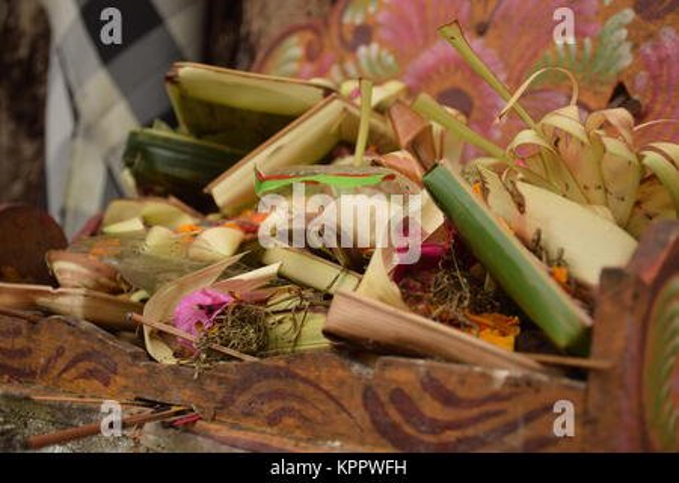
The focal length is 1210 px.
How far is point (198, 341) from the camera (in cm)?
75.3
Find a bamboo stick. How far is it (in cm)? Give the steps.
Location: (94, 429)
Endpoints: (26, 444), (184, 409)
Size in the image = sqrt((184 - 26)^2 + (444 - 409)^2) = 162 px
Physical size ≈ 9.4 cm
Distance = focal length * physical size / size in the image = 1210 * 9.4 / 162 = 70.2 cm
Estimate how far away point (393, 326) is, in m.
0.665
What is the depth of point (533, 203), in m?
0.709
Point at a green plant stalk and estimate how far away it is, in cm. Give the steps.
Location: (510, 263)
Endpoints: (430, 171), (586, 352)
Size in the image = sqrt((586 - 430)^2 + (352 - 171)^2) = 239 px
Physical size ≈ 13.1 cm
Distance = focal length * physical size / size in the image = 1210 * 13.1 / 239 = 66.3 cm
